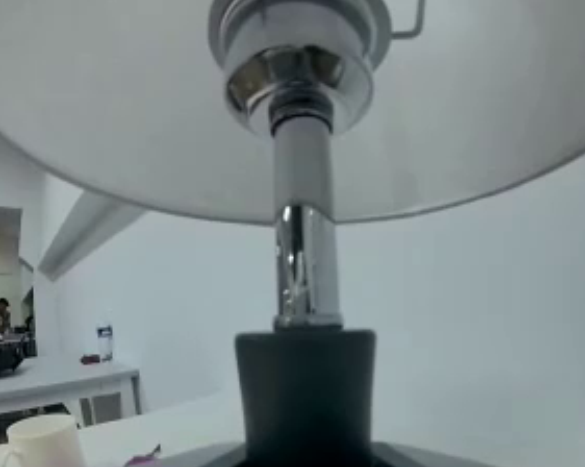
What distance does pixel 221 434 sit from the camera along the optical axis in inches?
17.00

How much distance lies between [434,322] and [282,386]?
36.9cm

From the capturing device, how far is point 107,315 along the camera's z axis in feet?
4.376

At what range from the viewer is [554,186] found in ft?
0.978

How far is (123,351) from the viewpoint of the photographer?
45.56 inches

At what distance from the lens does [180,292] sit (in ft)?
2.813

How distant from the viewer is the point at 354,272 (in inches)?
18.76

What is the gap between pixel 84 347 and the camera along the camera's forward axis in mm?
1631

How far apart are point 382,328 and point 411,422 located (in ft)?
0.469

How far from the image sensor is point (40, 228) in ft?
8.735

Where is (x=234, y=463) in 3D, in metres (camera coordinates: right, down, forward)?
(-0.019, 0.067, 0.076)

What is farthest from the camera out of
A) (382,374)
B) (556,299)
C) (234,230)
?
(234,230)

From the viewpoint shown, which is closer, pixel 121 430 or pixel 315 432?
pixel 315 432

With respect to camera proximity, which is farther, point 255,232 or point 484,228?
point 255,232

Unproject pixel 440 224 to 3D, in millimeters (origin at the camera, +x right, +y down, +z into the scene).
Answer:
(195, -17, 392)

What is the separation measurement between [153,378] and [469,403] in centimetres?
98.5

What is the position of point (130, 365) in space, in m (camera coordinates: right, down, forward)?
(-0.651, 0.497, 1.096)

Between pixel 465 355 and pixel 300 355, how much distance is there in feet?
1.202

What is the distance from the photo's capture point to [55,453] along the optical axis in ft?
0.768

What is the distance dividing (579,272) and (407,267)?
8.59 inches

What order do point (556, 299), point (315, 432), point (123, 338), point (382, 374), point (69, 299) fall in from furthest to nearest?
point (69, 299), point (123, 338), point (382, 374), point (556, 299), point (315, 432)

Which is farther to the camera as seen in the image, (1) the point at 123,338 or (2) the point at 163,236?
(1) the point at 123,338

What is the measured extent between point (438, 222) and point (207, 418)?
0.519 meters
